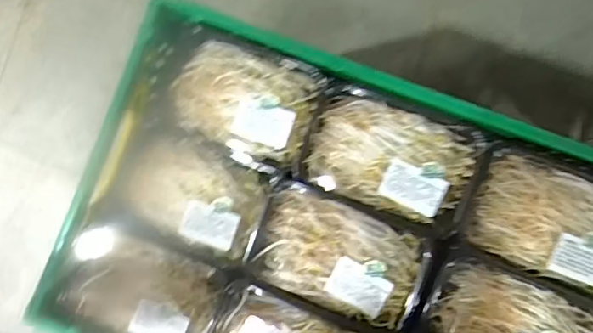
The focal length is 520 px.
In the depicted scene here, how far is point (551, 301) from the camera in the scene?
1.732 feet

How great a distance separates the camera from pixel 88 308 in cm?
58.4

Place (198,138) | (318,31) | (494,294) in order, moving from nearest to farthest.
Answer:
(494,294) → (198,138) → (318,31)

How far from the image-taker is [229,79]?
23.01 inches

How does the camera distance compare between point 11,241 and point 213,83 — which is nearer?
point 213,83

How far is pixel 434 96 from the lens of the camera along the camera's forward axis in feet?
1.909

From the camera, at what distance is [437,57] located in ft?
3.258

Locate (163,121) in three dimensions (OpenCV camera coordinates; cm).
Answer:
(-15.1, -5.2, 59.1)

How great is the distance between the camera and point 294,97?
1.927ft

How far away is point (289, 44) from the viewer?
0.603m

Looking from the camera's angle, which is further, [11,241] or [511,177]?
[11,241]

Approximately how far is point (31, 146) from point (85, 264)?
0.610 metres

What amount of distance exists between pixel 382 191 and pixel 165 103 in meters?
0.263

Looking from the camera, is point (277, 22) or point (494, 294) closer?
point (494, 294)

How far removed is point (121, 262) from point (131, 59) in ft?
0.752

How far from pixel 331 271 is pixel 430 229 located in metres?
0.114

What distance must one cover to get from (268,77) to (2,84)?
0.795 metres

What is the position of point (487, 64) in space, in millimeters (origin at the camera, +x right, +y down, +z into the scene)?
(353, -188, 960)

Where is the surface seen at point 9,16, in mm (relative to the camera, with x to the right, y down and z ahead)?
(-617, -323, 1118)

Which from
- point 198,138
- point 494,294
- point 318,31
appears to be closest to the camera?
point 494,294

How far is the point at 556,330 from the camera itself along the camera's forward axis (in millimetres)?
521

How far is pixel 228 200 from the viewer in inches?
22.92

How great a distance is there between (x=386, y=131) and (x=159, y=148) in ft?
0.841
